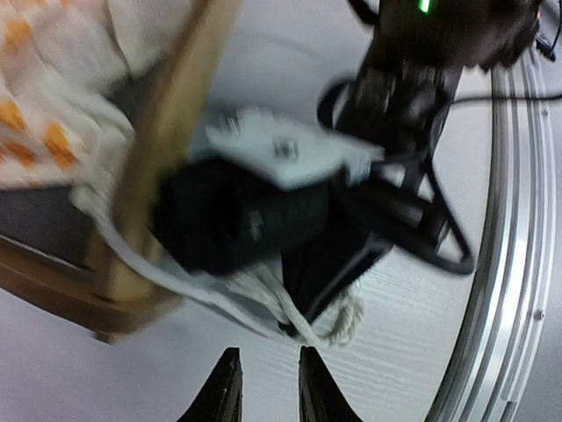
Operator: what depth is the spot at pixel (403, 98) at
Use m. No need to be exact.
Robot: Roughly 0.12m.
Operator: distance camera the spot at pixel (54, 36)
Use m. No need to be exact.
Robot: Roughly 0.11m.
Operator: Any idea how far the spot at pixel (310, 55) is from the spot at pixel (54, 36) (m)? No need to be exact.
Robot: Roughly 0.20m.
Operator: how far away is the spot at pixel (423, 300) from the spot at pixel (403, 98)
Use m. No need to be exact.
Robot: Roughly 0.16m.
